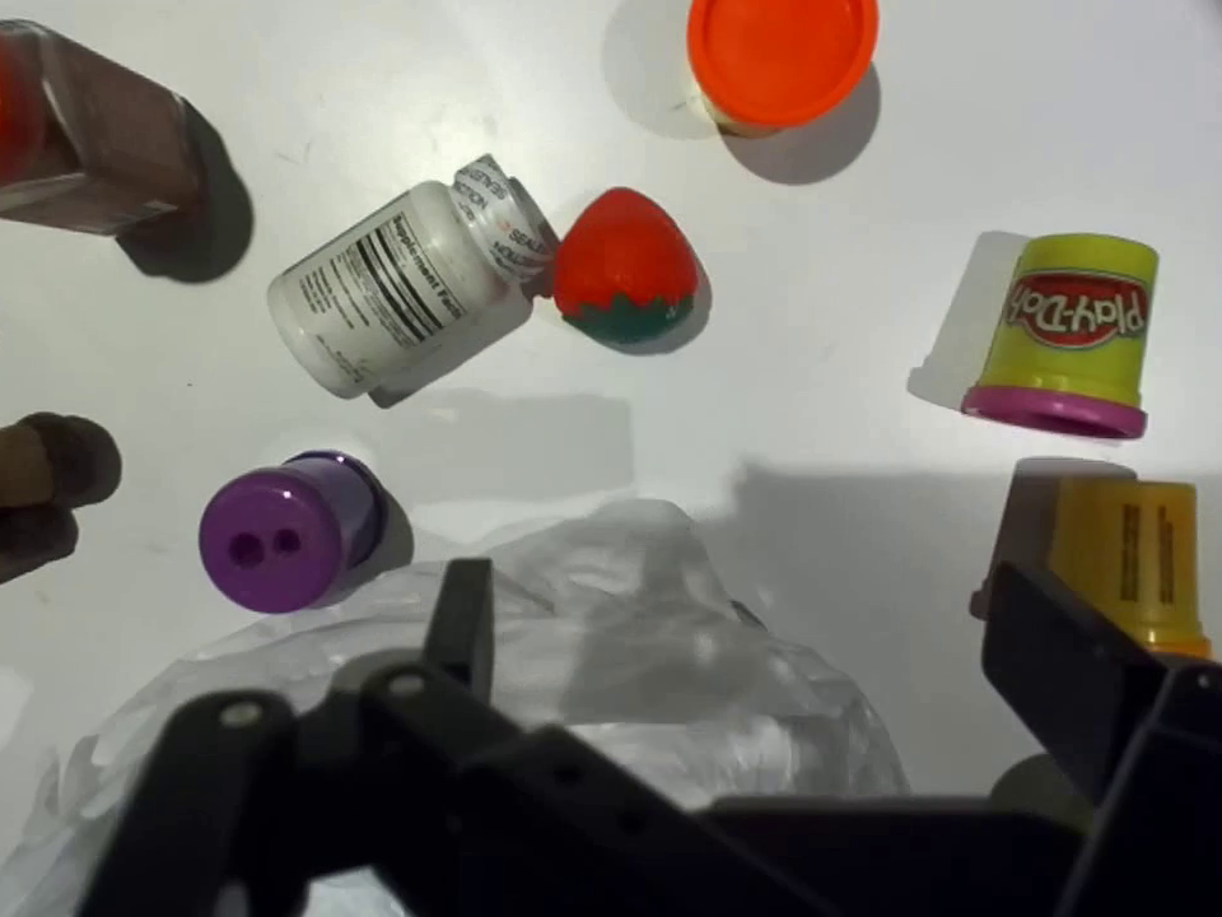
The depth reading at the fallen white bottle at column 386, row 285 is 0.276 meters.
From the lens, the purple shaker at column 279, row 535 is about 0.285 meters away.
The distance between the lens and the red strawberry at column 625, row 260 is 0.272 meters.
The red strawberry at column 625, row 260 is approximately 0.045 meters in width.
